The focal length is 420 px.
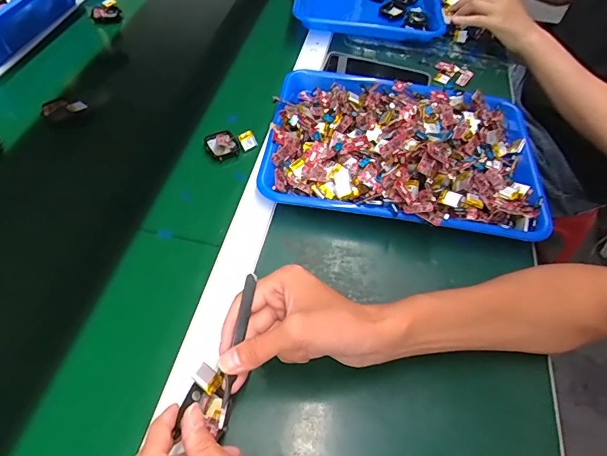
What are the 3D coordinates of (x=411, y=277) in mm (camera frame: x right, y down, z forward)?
(116, 52, 452)

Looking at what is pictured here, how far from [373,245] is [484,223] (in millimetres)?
123

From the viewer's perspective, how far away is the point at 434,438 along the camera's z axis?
1.163 feet

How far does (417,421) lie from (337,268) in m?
0.161

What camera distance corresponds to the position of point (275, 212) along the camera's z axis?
482mm

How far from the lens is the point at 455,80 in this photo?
663 mm

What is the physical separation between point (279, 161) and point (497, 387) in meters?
0.321

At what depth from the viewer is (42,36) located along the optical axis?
0.667 meters

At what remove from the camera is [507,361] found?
0.389 meters

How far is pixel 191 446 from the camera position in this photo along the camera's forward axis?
285 mm

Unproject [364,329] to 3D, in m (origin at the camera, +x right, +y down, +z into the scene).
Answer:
(0.046, 0.077, 0.319)

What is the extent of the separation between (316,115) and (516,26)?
1.198 ft

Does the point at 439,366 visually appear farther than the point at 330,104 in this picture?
No

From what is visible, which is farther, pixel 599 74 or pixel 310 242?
pixel 599 74

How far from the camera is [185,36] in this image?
6.334 feet

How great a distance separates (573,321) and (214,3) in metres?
1.800

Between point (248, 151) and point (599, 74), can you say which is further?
point (599, 74)

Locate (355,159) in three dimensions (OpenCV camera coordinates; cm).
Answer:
(6.1, -8.0, 49.6)

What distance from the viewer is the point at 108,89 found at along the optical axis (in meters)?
1.282

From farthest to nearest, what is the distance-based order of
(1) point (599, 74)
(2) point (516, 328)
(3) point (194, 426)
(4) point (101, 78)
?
1. (4) point (101, 78)
2. (1) point (599, 74)
3. (2) point (516, 328)
4. (3) point (194, 426)

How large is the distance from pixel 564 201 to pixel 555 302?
530mm

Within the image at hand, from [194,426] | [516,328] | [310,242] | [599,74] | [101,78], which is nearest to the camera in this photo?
[194,426]

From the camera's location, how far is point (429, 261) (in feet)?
1.506
